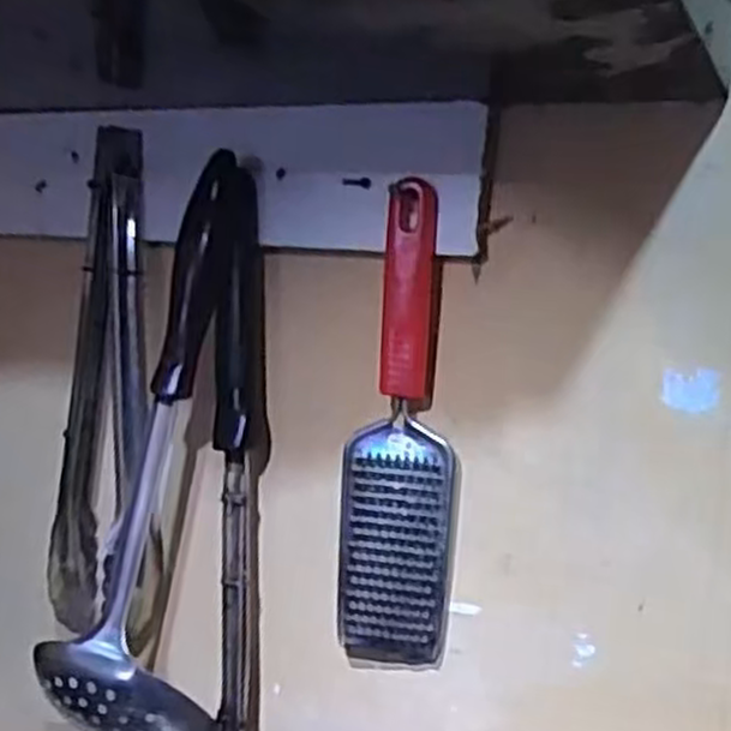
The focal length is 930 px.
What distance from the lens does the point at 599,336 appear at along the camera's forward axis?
0.419 m

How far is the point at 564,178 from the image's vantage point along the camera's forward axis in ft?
1.398

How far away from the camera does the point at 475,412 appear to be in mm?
444

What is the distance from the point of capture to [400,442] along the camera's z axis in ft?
1.475

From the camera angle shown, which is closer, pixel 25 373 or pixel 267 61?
pixel 267 61

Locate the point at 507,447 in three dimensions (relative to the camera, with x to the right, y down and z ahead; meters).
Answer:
(0.068, 0.039, 0.438)

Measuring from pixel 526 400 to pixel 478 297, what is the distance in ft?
0.179

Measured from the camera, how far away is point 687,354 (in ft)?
1.307

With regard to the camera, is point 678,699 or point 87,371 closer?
point 678,699

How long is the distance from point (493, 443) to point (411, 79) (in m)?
0.174

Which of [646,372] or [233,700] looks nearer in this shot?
[646,372]

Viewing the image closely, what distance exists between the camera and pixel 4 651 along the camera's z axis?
59.1 cm

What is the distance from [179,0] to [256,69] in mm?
50

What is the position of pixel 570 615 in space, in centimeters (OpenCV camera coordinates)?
(9.6, 11.7, 42.2)

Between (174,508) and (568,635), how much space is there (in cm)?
23.4

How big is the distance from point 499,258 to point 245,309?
5.35 inches

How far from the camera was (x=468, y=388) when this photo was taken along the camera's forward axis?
0.446m

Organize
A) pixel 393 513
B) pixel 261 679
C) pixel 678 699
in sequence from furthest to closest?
pixel 261 679
pixel 393 513
pixel 678 699

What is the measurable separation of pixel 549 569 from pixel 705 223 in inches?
6.67

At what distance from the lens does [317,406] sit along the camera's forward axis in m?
0.498

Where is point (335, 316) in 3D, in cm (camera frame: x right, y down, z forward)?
(-1.6, -2.6, 49.8)

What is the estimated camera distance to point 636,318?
41.0cm

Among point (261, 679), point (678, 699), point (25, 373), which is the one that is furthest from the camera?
point (25, 373)
